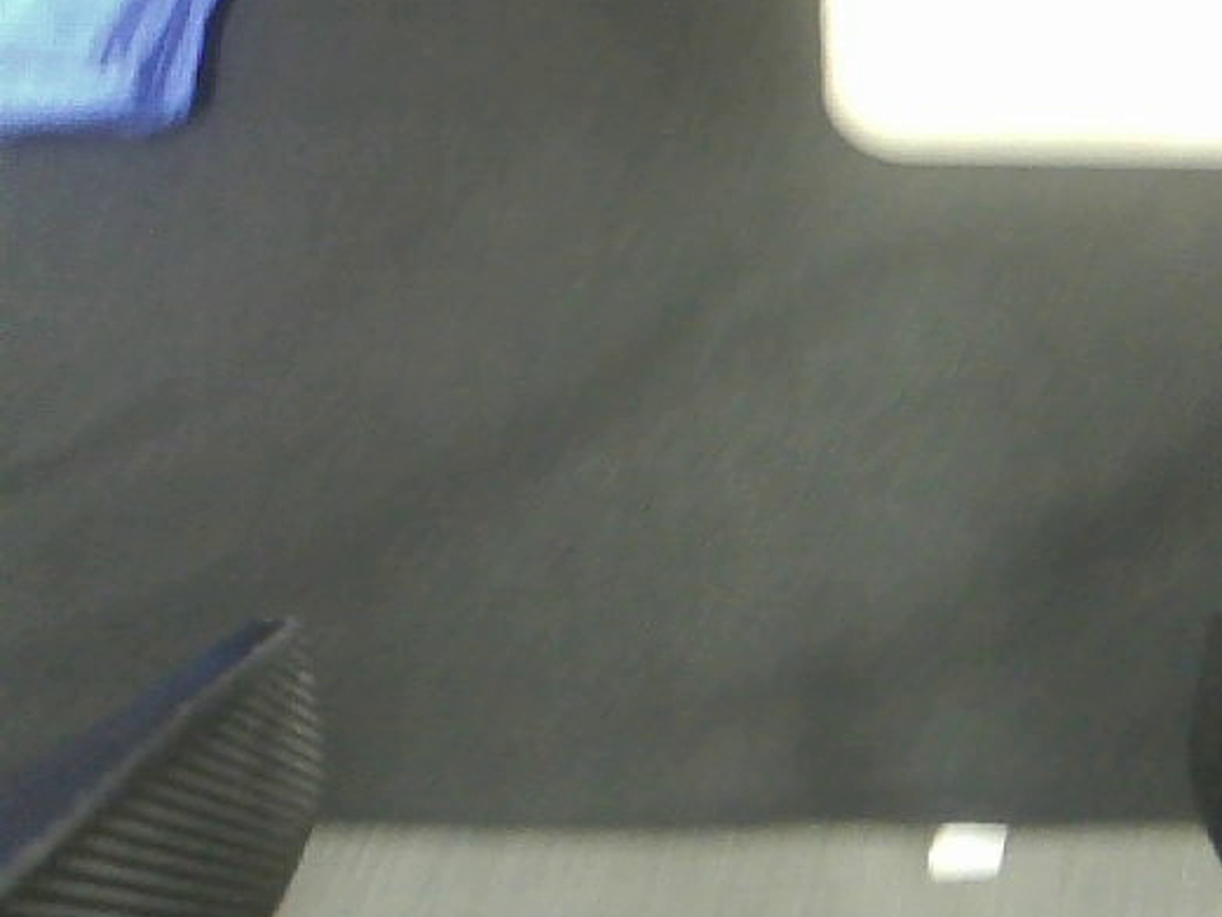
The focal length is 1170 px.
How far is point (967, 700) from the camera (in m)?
0.335
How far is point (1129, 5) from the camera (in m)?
0.337
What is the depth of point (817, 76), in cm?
42.7
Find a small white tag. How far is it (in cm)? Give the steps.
Pixel: (962, 852)
Edges: (927, 852), (1005, 852)
Apparent size = 1005 - 927 = 78 px
Real size ≈ 2.1 cm
Depth = focal length × real size / apparent size = 1170 × 2.1 / 78 = 31.5 cm
